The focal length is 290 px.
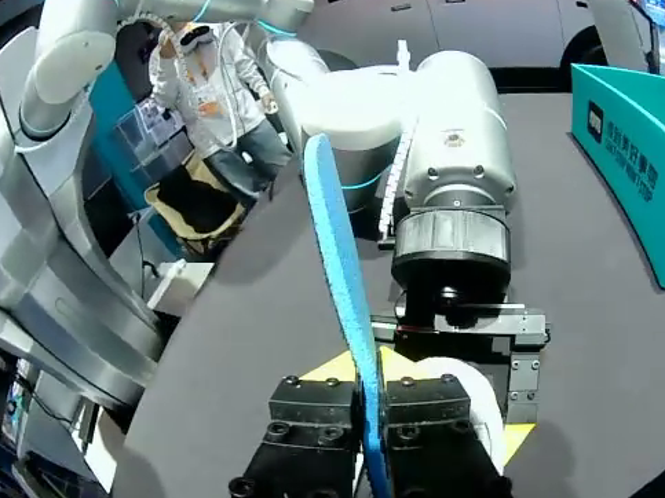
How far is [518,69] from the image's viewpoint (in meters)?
1.605

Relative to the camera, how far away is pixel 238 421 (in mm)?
250

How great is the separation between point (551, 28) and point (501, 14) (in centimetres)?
41.0

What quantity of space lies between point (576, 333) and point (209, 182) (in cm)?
200.9

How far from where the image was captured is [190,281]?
2.851 ft

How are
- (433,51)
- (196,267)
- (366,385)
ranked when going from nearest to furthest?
(366,385) → (196,267) → (433,51)

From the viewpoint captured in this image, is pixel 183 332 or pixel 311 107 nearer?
pixel 311 107

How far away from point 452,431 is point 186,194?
1.964 metres

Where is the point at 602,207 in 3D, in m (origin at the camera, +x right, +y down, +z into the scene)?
(0.346, -0.054, 0.255)

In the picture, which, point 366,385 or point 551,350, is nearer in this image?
point 366,385

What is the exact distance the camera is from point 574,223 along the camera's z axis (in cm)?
26.1

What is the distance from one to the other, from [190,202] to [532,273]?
6.170 feet

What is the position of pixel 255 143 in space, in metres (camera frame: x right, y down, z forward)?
(-0.398, -0.523, 1.371)

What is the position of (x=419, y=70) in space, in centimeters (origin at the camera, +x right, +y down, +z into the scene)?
(8.8, -19.2, 26.2)

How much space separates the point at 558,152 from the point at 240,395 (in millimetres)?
578

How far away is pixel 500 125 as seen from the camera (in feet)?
0.676

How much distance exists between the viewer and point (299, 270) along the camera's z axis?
14.95 inches

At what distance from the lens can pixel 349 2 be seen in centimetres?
168.1

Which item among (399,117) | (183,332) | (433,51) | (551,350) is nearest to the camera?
(551,350)

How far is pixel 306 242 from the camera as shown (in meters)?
0.417

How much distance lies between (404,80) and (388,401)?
0.928ft

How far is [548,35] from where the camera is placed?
1273 millimetres

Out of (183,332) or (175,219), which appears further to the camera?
(175,219)
